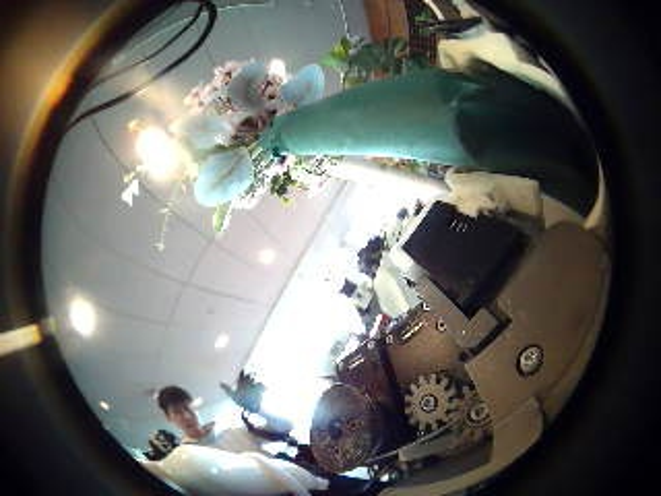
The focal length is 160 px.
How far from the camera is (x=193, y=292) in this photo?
1.57 m
